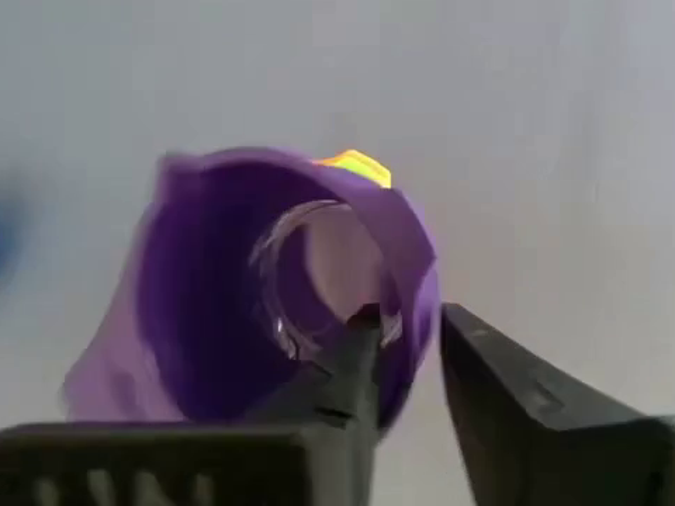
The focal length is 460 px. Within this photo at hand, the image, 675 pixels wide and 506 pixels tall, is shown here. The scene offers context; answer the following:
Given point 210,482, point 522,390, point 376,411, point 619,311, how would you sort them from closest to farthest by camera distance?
point 210,482
point 522,390
point 376,411
point 619,311

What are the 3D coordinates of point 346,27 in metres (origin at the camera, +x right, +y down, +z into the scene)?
(0.005, -0.108, 0.220)

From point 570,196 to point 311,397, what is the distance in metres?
0.181

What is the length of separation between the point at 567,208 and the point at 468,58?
0.085 meters

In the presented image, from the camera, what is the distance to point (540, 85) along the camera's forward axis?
0.207 m

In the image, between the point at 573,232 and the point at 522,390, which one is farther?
the point at 573,232

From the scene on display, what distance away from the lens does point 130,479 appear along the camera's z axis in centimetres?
3.8

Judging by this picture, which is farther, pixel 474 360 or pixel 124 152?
pixel 124 152

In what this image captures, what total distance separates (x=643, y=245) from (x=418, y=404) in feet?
0.408

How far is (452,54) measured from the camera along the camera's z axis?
0.701ft

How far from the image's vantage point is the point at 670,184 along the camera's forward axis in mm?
196

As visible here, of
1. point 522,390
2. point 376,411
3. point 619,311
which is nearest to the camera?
point 522,390

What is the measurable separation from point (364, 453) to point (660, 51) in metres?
0.234

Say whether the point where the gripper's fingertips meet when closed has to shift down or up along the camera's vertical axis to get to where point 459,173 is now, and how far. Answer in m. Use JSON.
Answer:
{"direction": "up", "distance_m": 0.056}

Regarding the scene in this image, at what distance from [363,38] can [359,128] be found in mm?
44

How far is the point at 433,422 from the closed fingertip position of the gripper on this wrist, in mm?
108

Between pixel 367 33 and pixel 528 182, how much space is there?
0.341ft

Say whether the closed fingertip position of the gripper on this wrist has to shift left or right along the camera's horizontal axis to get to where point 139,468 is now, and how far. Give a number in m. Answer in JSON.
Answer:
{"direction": "left", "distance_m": 0.036}

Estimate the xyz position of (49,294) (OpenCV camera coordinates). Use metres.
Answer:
(-0.132, 0.019, 0.224)

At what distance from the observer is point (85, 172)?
22.8cm

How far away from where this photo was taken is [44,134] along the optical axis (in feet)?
0.761

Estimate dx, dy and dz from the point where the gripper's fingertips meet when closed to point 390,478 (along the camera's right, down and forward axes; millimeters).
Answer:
(3, 79, 89)

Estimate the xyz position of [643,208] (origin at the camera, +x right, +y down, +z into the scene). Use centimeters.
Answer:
(13.9, -2.0, 19.6)

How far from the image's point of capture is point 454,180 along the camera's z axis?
20.8 centimetres

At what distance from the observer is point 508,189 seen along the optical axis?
20.4cm

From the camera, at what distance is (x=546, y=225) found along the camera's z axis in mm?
201

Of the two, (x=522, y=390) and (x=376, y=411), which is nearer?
(x=522, y=390)
